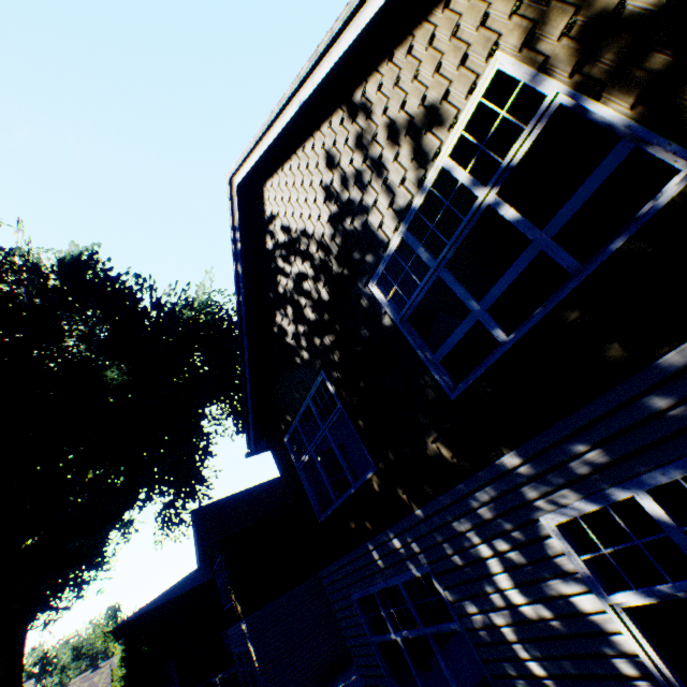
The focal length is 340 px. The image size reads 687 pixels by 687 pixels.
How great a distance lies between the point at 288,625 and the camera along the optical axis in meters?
14.9

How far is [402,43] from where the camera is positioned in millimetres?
4078

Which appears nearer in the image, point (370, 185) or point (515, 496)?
point (515, 496)

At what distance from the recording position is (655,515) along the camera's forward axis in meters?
2.71

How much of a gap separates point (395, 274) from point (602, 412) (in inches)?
353

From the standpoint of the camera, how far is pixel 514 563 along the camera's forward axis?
3.79m

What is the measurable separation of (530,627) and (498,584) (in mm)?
450

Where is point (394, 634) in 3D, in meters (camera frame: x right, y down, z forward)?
(0.86, 4.92, 5.80)

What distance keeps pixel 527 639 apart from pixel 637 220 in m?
4.35

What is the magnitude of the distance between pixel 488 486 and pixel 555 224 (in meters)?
6.37

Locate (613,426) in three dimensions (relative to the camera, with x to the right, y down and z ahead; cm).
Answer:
(225, 69, 287)

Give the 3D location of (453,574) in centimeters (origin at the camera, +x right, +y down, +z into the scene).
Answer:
(146, 306, 455)

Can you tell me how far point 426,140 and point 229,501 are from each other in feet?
65.7

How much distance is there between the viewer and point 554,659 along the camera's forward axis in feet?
11.7

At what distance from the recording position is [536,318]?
3242 millimetres

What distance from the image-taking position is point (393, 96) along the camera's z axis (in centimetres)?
429

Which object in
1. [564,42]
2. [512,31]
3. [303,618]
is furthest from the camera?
[303,618]

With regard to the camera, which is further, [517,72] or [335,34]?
[335,34]

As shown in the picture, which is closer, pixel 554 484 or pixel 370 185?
pixel 554 484

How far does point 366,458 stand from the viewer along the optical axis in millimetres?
10102

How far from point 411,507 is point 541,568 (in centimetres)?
182

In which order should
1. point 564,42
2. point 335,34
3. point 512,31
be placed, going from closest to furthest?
point 564,42, point 512,31, point 335,34

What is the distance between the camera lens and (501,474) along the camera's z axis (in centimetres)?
377
